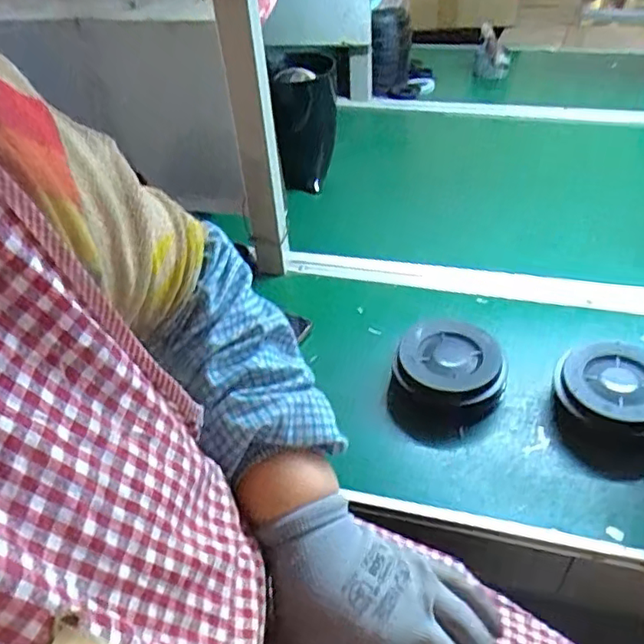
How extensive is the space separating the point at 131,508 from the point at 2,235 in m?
0.121

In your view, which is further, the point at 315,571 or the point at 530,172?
the point at 530,172

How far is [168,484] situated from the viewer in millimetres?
281

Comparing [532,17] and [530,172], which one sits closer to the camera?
[530,172]

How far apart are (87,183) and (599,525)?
0.514 m

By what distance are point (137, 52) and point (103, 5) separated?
0.083m

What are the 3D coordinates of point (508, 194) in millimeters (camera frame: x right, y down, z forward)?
(379, -259, 1241)

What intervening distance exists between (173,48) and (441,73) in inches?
30.14

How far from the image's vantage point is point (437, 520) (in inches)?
22.65

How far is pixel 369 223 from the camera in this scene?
148.0 cm

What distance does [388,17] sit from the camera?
3.929 feet

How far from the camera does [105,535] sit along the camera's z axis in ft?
0.799

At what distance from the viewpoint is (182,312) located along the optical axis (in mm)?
391

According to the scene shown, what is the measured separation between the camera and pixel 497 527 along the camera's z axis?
1.853 feet

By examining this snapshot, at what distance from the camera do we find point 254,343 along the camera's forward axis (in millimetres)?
399

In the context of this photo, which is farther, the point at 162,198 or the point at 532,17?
the point at 532,17

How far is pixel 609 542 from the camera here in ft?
1.783

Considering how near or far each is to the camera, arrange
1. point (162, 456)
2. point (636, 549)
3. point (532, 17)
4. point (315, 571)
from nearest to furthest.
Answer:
point (162, 456)
point (315, 571)
point (636, 549)
point (532, 17)

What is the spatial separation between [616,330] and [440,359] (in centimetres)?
23.1

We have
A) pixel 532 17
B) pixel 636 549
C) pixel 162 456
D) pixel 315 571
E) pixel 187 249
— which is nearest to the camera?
pixel 162 456

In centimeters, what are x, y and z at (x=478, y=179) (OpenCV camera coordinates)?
(32.6, -29.6, 127.0)

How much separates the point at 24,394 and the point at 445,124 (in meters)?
1.109

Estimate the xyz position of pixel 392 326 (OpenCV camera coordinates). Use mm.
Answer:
(88, 6, 764)
